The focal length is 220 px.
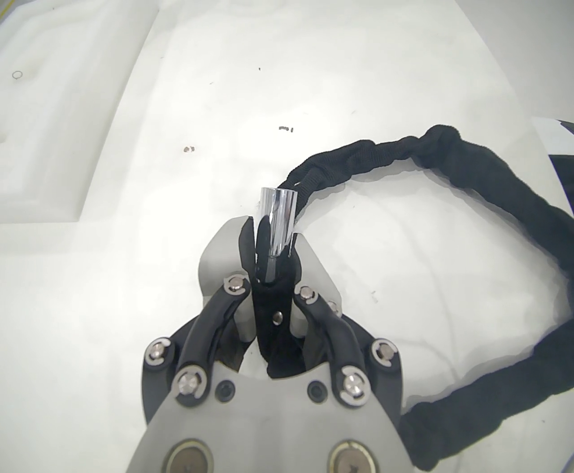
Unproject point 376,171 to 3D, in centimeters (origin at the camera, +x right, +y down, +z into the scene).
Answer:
(7.6, -5.1, 15.7)

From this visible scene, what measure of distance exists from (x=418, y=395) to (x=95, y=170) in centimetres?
28.5

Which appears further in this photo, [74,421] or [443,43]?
[443,43]

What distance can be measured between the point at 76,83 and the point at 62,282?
15.6 centimetres

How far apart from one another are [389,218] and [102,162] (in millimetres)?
236

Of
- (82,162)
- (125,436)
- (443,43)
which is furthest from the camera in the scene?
(443,43)

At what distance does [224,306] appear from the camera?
0.081 m

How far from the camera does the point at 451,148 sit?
13.0cm

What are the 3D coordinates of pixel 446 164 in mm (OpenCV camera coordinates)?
(114, -50, 137)

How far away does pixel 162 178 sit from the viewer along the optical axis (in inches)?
6.68

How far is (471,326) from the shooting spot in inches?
4.87

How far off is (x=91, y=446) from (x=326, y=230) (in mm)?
205

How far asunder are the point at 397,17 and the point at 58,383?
17.23 inches

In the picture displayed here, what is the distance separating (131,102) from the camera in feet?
0.649

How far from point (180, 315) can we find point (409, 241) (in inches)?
6.25

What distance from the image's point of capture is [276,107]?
0.181 m

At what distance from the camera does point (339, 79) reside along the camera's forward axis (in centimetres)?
18.5

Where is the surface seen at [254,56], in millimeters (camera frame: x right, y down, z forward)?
(-20, -180, 202)

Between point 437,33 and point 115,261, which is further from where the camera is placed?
point 437,33

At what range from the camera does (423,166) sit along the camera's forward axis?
15.2 centimetres

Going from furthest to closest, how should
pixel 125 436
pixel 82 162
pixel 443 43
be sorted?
1. pixel 443 43
2. pixel 82 162
3. pixel 125 436

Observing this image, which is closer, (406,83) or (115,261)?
(115,261)

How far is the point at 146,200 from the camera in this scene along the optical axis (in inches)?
6.48
